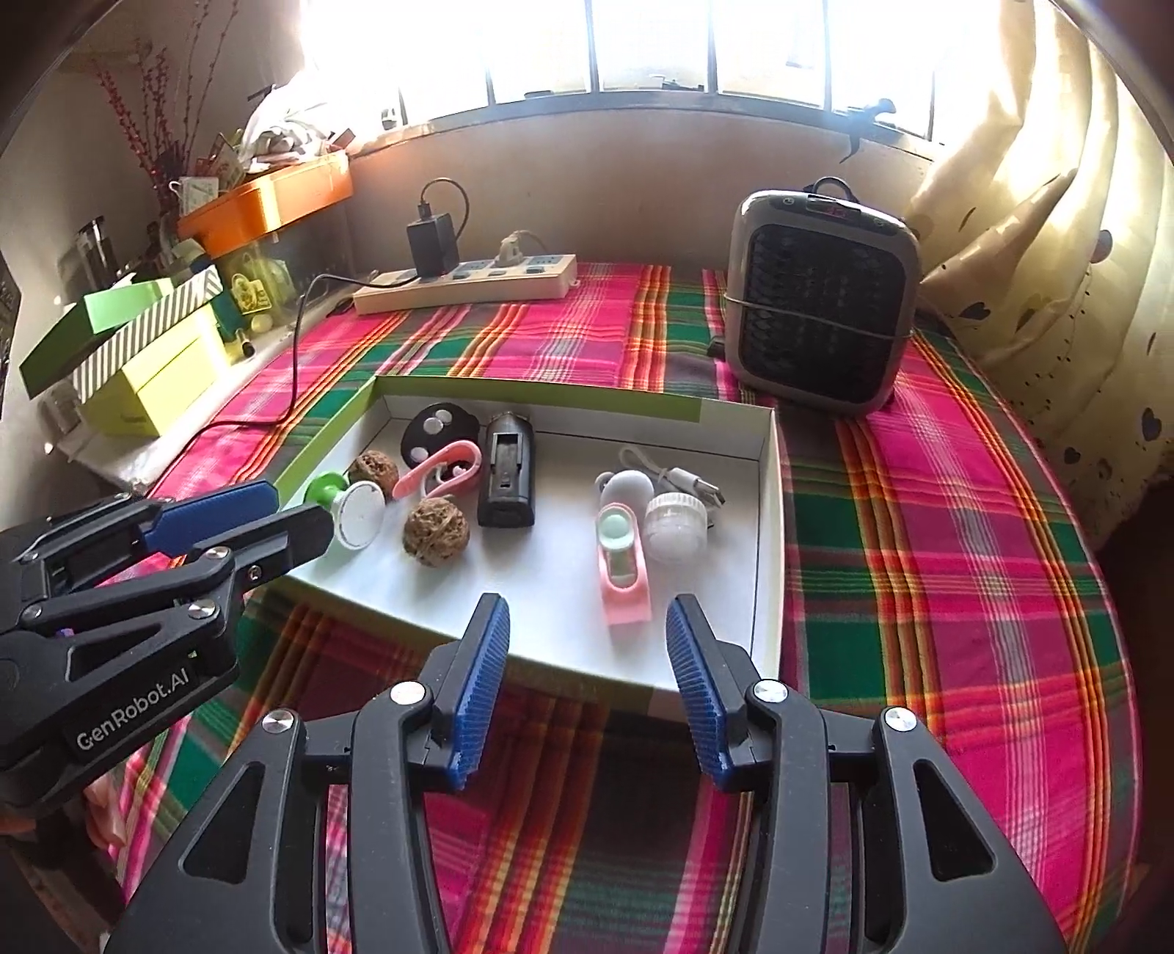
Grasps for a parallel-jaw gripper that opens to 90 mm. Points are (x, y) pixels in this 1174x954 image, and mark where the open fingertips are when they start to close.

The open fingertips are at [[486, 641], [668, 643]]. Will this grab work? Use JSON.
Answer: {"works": false, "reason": "slips"}

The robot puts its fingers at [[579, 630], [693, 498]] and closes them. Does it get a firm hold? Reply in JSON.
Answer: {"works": false, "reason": "blocked"}

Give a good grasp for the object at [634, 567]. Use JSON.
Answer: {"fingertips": [[572, 559], [728, 554]]}

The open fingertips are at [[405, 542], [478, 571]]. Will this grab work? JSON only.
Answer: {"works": true}

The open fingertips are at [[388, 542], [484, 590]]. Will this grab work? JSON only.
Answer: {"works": true}

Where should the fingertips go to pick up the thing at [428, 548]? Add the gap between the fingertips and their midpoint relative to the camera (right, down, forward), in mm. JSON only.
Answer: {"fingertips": [[396, 528], [499, 577]], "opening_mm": 64, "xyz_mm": [-64, 27, 199]}

